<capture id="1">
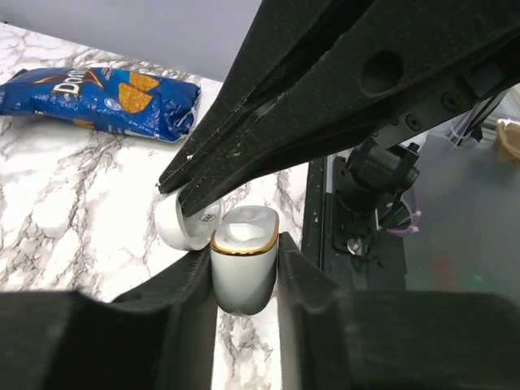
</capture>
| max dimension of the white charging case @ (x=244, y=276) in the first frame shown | 0.044 meters |
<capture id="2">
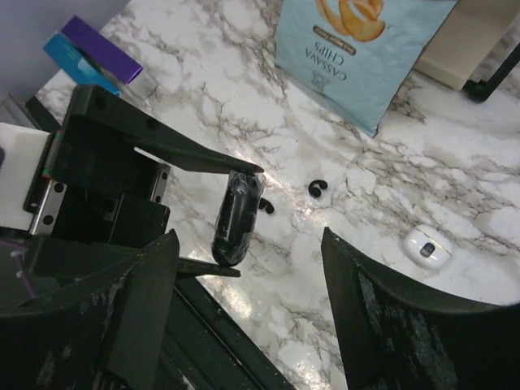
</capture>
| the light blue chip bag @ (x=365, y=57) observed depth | 0.364 meters |
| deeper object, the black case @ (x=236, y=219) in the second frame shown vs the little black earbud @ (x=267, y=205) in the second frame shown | The little black earbud |
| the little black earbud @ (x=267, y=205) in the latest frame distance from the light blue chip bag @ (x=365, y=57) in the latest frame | 0.221 meters |
